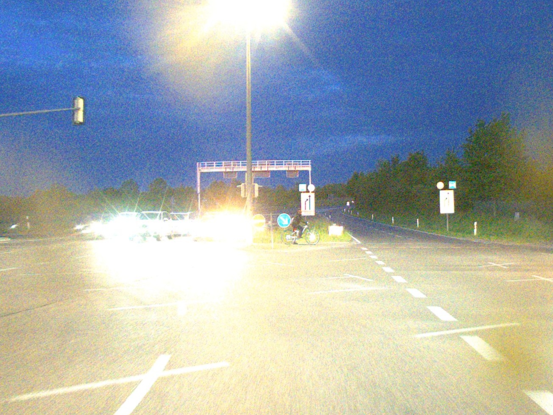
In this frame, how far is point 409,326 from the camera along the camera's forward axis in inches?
374

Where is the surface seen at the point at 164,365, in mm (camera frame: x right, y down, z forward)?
(-1136, 1542, 7118)

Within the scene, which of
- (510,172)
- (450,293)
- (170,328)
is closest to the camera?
(170,328)

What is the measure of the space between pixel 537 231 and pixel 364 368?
35.6 meters

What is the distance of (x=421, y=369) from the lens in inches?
270

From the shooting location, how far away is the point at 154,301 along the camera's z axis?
41.0ft

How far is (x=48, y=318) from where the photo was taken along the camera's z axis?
10333 millimetres

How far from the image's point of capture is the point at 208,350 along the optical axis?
790cm

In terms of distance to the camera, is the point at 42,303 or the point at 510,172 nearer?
the point at 42,303

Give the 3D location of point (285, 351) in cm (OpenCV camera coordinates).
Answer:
(10, 156, 783)

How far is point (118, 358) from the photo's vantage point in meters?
7.47

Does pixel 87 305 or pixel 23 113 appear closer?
pixel 87 305

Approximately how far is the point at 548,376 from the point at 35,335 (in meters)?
6.23

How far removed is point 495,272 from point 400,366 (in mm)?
12526

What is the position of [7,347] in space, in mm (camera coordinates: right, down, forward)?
(-3118, 1553, 8256)

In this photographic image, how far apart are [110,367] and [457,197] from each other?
7092 cm

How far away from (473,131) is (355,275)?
1795 inches

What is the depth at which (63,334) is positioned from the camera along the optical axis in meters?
9.05

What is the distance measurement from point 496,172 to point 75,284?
4754cm

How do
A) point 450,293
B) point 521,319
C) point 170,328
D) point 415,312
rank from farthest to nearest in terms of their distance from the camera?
point 450,293 > point 415,312 > point 521,319 > point 170,328

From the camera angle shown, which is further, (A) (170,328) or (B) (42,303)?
(B) (42,303)

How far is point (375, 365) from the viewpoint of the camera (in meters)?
7.08

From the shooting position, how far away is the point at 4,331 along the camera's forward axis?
9.23 meters
